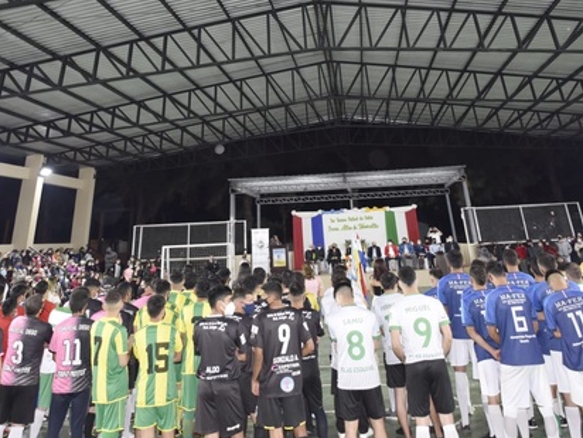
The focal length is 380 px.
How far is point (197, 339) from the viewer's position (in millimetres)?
3538

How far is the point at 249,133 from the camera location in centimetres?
2097

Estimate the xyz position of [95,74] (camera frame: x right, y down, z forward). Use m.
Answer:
(-5.93, -4.34, 11.68)

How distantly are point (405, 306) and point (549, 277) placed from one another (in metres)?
1.61

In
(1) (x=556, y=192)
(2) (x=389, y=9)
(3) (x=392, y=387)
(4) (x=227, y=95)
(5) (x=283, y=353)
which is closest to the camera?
(5) (x=283, y=353)

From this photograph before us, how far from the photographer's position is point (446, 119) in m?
20.3

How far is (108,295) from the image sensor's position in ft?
12.6

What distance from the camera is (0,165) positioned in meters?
17.0

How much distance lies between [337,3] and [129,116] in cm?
1017

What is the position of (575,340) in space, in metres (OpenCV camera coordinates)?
(2.74, 1.18, 3.58)

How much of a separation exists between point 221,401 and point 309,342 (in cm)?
98

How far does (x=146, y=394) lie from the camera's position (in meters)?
3.53

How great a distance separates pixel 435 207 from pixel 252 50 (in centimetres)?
1251

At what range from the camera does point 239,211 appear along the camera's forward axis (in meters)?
21.5

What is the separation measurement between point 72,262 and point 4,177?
17.7 ft

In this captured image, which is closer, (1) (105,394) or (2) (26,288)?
(1) (105,394)

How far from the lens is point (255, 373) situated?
351 cm

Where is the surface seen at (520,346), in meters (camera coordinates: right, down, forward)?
(2.25, 1.26, 3.65)

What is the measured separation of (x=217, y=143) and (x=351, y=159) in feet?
24.6

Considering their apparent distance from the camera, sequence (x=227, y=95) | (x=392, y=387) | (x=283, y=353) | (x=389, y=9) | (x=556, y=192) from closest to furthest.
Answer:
(x=283, y=353) < (x=392, y=387) < (x=389, y=9) < (x=227, y=95) < (x=556, y=192)

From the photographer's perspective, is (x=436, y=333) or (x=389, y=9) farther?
(x=389, y=9)

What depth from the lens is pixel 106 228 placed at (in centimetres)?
2128

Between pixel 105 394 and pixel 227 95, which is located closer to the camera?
pixel 105 394
